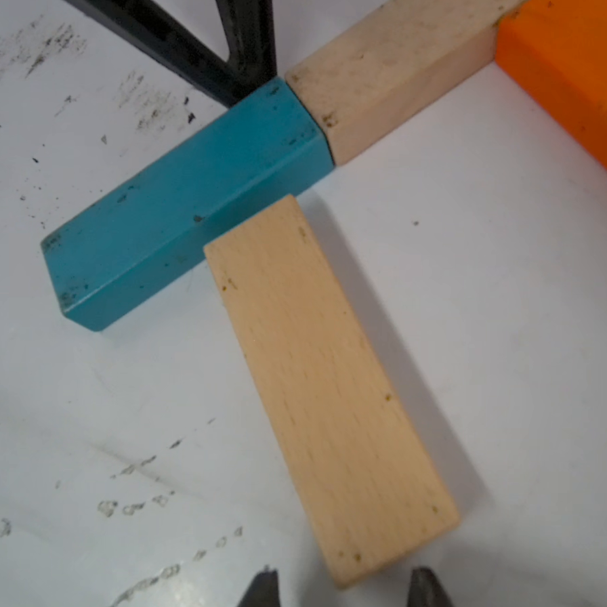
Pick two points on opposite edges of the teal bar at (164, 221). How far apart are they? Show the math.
True span: about 8.7 cm
Edge pixels: (57, 297), (312, 118)
Span in the image = sqrt((312 - 57)^2 + (297 - 118)^2) = 312 px
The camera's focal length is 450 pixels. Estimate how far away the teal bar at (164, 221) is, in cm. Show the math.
Distance from the camera = focal length * true span / span in the image = 450 * 8.7 / 312 = 12.5 cm
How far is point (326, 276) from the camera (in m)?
0.114
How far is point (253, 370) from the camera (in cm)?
11.0
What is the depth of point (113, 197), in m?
0.138
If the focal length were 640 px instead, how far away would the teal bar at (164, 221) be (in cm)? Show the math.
Distance from the camera = focal length * true span / span in the image = 640 * 8.7 / 312 = 17.8 cm
